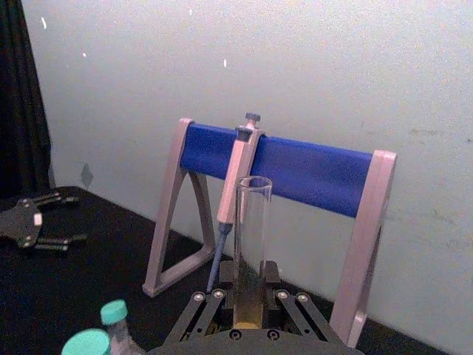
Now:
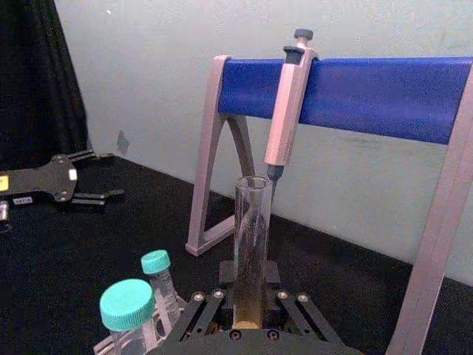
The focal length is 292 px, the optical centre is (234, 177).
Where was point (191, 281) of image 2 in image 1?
[147, 322]
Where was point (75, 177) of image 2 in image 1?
[39, 222]
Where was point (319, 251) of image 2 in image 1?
hidden
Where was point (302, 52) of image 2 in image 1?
[250, 132]
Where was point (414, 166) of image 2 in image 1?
[344, 222]
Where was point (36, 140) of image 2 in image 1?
out of view
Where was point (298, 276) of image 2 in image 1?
hidden
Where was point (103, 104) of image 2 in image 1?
[70, 138]
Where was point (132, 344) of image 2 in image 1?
out of view
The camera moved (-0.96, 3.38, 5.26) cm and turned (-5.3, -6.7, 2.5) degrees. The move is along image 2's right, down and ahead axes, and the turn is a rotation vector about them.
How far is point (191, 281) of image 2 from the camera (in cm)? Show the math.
In image 1: (147, 322)
Lens distortion: small
Corrected for the turn = (147, 322) rotated by (5.3, 6.7, -2.5) degrees = (191, 289)
Disparity in y = 289 - 281 = 8 px, too small to triangulate
Estimated depth ≈ 37.9 cm
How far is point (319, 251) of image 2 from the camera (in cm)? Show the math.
In image 1: hidden, so can't triangulate
Estimated depth ≈ 43.1 cm
